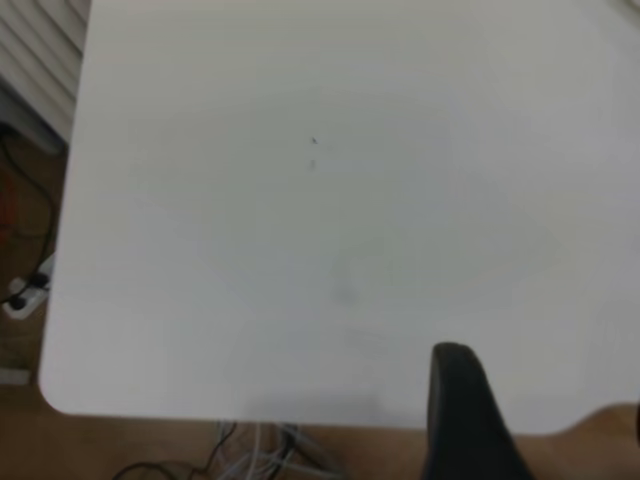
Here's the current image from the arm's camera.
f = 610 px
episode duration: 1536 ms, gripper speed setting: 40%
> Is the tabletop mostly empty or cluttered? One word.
Empty
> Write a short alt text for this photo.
A dark gripper finger reaches over a white tabletop, with cables on the floor below.
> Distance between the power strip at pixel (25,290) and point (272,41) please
1061 mm.
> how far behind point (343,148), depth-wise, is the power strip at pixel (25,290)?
843 mm.
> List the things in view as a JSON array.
["white tabletop", "dark gripper finger", "cables", "white power strip", "brown floor"]
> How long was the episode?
1536 ms
